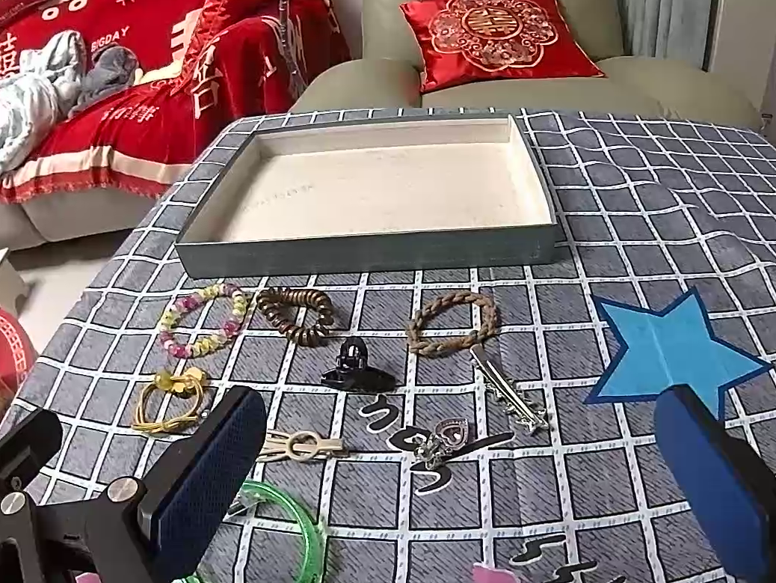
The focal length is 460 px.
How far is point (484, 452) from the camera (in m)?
0.222
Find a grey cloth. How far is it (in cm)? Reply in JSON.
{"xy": [115, 64], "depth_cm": 115.3}
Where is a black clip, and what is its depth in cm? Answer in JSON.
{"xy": [351, 375], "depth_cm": 24.7}
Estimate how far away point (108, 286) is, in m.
0.316
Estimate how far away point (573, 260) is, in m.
0.339
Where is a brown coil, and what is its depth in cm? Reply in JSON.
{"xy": [276, 304], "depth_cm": 30.2}
